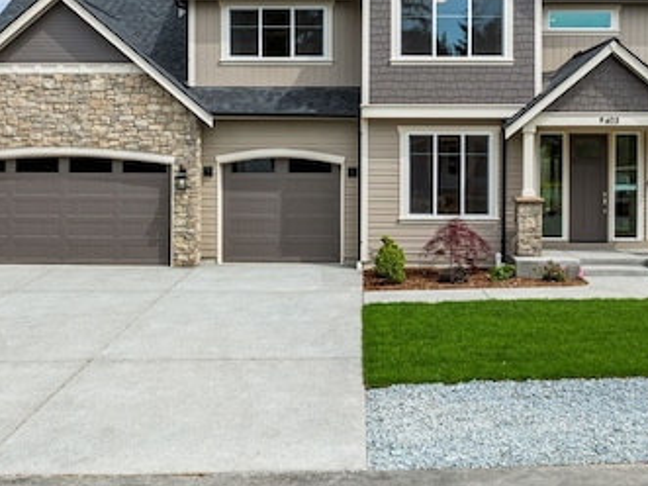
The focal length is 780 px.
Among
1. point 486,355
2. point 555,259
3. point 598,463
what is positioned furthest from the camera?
point 555,259

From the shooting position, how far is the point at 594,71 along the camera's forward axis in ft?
46.3

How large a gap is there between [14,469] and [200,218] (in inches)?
393

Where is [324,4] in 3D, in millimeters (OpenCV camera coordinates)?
(2, -5034, 16051)

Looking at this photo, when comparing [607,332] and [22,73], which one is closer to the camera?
[607,332]

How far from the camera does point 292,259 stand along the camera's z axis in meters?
16.3

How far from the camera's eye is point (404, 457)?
6.51 meters

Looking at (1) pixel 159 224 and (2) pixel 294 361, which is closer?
(2) pixel 294 361

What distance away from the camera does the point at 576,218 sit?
16.0m

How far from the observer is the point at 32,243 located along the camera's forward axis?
16.0 m

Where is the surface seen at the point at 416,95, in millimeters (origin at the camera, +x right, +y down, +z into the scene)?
(1810, -2910, 15077)

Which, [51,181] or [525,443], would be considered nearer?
[525,443]

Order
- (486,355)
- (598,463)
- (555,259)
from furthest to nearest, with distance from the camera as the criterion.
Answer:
(555,259), (486,355), (598,463)

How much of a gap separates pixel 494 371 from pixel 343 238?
7.92 metres

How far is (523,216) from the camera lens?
1445 cm

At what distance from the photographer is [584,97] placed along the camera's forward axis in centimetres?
1423

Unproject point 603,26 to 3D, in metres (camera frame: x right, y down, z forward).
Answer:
(5.93, -4.57, 16.05)

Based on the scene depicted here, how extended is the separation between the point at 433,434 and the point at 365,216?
350 inches

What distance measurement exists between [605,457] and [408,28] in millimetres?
10435

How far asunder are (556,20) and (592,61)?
2719mm

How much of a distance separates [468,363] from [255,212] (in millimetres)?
8275

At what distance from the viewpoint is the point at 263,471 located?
20.7ft

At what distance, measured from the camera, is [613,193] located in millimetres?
15845
